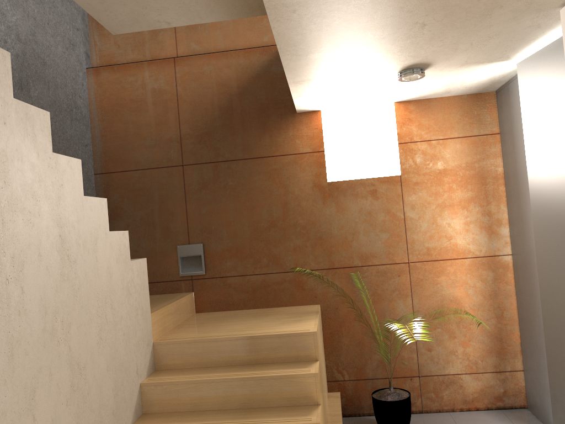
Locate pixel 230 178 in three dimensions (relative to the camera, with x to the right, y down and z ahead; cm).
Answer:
(-43, -28, 412)

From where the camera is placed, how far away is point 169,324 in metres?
3.46

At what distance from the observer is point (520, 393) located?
386cm

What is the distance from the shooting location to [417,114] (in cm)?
399

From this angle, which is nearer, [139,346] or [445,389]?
[139,346]

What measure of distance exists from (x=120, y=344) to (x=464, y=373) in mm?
2710

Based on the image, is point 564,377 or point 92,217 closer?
point 92,217

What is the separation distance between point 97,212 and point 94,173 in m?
1.86

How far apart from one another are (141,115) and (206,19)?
1.60 meters

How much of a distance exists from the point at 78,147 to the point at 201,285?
152 centimetres

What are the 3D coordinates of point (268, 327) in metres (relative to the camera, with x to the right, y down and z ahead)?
(-0.09, 0.77, 3.27)

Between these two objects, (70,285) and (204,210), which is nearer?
(70,285)

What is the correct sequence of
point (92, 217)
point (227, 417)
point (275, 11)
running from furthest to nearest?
1. point (227, 417)
2. point (92, 217)
3. point (275, 11)

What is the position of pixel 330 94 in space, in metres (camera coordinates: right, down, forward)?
(0.35, -0.86, 3.60)

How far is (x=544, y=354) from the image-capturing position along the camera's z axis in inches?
135

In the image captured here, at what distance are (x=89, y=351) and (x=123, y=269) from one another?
57 centimetres

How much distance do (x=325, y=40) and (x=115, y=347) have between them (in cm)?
195

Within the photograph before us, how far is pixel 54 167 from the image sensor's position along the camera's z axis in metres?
2.18

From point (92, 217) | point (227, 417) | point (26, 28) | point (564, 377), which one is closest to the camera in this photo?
point (92, 217)

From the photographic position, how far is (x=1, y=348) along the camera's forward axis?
68.3 inches

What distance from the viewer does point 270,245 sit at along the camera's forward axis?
408 cm

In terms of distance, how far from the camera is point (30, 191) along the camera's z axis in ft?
6.50

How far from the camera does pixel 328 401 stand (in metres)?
3.81
